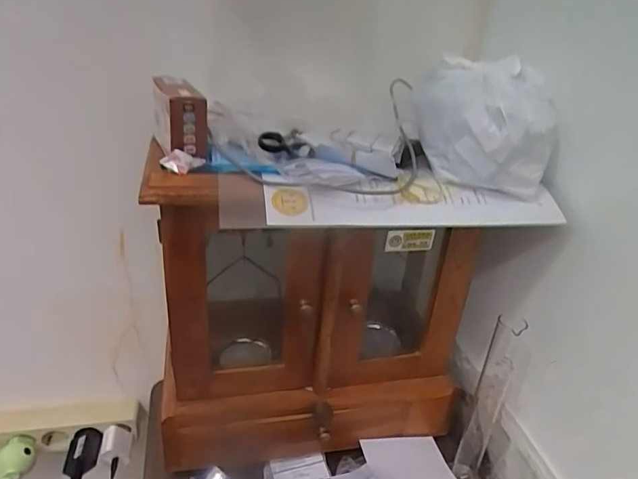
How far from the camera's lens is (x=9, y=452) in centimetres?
67.9

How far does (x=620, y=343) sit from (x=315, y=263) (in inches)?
12.70

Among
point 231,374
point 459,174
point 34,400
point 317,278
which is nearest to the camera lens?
point 459,174

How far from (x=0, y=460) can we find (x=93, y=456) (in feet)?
0.39

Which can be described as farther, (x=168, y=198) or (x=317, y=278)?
(x=317, y=278)

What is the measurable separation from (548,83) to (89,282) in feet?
2.00

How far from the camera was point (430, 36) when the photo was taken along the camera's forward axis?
2.277 feet

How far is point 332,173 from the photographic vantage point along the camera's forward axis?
1.458 ft

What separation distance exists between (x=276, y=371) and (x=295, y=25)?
0.39 metres

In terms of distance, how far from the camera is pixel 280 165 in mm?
471

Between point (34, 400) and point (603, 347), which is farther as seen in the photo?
point (34, 400)

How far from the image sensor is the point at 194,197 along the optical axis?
0.42 meters

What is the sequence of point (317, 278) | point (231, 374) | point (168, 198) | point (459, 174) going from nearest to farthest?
point (168, 198), point (459, 174), point (317, 278), point (231, 374)

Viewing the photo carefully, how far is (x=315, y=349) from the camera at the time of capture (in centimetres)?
57.0

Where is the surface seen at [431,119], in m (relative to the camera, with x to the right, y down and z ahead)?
(0.110, -0.118, 0.475)

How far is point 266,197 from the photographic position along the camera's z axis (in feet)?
1.44

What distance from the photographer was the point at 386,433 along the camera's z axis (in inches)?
25.47

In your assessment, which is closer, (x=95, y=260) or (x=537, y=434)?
(x=537, y=434)

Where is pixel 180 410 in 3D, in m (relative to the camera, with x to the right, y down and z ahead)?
(-0.164, 0.203, 0.570)

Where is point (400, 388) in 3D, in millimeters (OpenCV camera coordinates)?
(104, 190, 615)

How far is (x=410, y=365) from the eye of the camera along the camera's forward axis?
0.63 meters

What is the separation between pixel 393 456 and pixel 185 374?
0.29 meters

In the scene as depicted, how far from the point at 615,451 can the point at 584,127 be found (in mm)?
327
